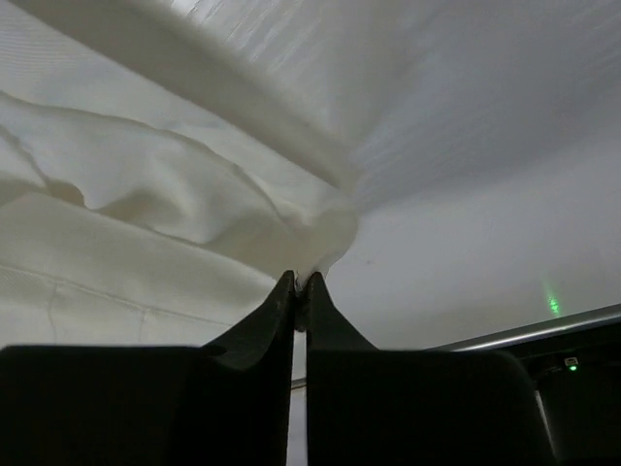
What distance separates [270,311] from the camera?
102mm

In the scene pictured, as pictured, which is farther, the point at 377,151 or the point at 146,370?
the point at 377,151

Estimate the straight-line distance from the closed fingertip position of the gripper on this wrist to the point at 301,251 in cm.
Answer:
3.1

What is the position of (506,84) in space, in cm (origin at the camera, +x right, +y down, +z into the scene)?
(5.4, -4.2, 11.0)

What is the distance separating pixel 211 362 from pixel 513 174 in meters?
0.132

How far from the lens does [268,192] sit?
0.500 ft

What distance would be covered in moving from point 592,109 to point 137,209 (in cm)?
17.1

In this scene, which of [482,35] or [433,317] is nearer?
[482,35]

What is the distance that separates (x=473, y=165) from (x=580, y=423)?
0.602ft

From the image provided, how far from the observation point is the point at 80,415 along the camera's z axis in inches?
1.20

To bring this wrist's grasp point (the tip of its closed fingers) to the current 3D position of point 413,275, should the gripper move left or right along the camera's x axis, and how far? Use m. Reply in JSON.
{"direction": "right", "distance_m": 0.056}

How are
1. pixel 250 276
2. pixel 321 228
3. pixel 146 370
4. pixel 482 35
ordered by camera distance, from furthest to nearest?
pixel 250 276
pixel 321 228
pixel 482 35
pixel 146 370

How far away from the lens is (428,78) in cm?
11.0

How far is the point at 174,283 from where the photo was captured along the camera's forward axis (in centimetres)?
20.6

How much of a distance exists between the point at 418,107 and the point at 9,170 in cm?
15.8

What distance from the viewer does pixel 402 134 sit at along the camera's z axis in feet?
0.416

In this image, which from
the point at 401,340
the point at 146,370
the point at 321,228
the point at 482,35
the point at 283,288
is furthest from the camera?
the point at 401,340

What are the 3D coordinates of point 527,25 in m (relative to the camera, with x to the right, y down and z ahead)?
(0.053, -0.052, 0.096)

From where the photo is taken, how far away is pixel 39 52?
111 millimetres

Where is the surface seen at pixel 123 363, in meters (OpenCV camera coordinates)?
(-0.017, 0.012, 0.033)

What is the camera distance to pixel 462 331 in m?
0.255

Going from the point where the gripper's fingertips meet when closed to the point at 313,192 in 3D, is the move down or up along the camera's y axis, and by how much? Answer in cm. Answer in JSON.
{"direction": "up", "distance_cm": 3.4}

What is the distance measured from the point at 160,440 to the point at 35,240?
201mm

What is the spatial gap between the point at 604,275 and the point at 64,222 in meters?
0.261

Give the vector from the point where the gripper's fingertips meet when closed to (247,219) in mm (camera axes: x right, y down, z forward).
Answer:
(-25, -24, 15)

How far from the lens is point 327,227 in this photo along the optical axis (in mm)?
167
